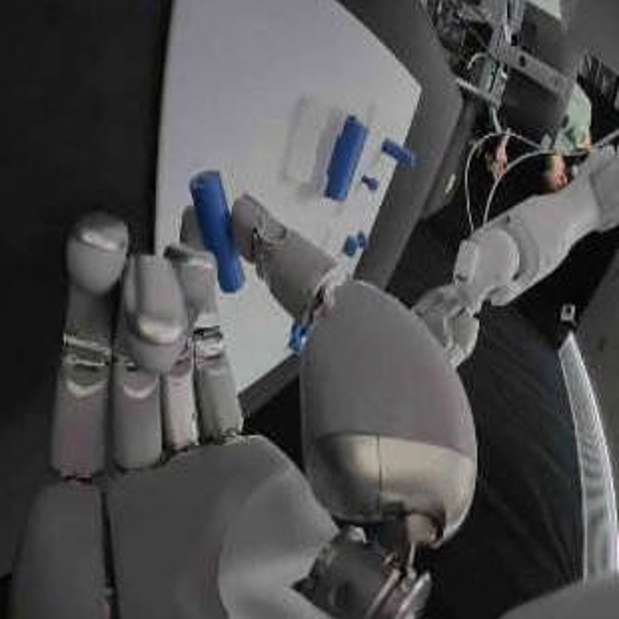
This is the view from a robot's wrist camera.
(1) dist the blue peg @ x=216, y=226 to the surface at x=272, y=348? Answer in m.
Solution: Looks like 0.273 meters.
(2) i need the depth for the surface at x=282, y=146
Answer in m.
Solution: Approximately 0.188 meters.
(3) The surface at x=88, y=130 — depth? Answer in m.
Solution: It's 0.084 meters away.
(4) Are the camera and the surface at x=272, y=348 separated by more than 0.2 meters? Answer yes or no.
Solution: yes
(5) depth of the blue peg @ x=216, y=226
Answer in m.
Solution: Roughly 0.116 meters.
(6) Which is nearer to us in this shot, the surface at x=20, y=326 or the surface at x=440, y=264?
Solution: The surface at x=20, y=326 is nearer the lens.
